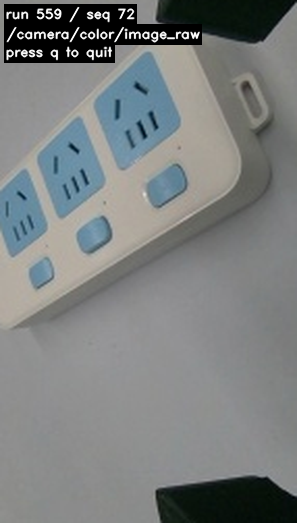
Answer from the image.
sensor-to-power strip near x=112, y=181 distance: 191 millimeters
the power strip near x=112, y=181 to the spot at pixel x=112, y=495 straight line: 170 millimeters
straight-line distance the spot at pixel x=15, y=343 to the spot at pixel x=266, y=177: 188 millimeters
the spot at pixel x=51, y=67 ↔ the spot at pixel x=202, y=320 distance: 158 millimeters
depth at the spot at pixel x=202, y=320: 203 millimeters
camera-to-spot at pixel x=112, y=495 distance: 242 millimeters
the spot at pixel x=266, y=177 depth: 177 millimeters
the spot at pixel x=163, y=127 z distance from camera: 175 millimeters
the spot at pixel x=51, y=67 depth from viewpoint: 250 millimeters
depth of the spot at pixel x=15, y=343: 284 millimeters
